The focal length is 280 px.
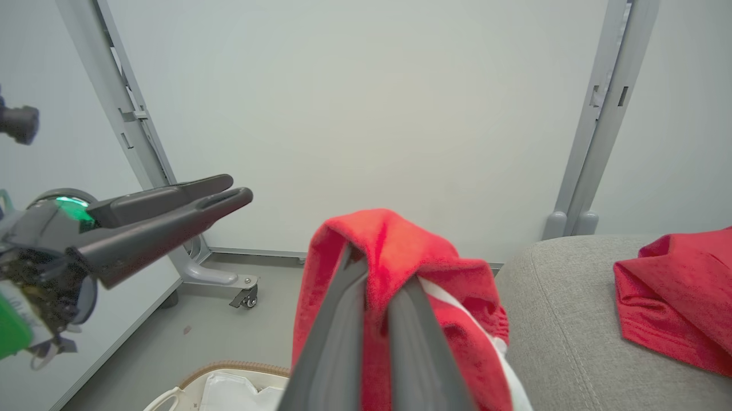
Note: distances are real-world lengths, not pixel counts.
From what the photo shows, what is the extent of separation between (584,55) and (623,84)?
0.302 ft

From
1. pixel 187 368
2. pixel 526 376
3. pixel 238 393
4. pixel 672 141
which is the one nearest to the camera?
pixel 526 376

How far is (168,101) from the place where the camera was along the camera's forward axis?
0.641 m

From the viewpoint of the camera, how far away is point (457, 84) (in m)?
0.529

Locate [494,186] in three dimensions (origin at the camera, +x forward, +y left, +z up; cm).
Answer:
(61.3, -28.3, 3.7)

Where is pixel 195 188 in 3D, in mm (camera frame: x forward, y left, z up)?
(201, 124, 11)

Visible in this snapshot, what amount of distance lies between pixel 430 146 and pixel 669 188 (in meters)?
0.494

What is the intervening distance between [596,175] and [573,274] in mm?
372

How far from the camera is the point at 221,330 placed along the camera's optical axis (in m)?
0.683

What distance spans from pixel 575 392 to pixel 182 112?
0.829 metres

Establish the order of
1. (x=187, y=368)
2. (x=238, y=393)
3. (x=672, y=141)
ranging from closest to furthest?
1. (x=238, y=393)
2. (x=672, y=141)
3. (x=187, y=368)

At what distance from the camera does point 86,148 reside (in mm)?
510

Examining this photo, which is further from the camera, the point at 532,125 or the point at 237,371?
the point at 532,125

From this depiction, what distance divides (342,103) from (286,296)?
52.7 centimetres

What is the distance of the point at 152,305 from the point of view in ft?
2.149

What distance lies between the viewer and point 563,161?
56.4 cm

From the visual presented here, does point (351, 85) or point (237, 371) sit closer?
point (237, 371)

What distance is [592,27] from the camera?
0.452m

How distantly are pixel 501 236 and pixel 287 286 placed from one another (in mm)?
587

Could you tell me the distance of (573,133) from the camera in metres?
0.536

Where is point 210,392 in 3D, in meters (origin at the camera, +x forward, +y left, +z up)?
(0.442, 0.251, -0.307)

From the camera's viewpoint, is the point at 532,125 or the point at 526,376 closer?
the point at 526,376

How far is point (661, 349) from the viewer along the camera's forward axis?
0.212m
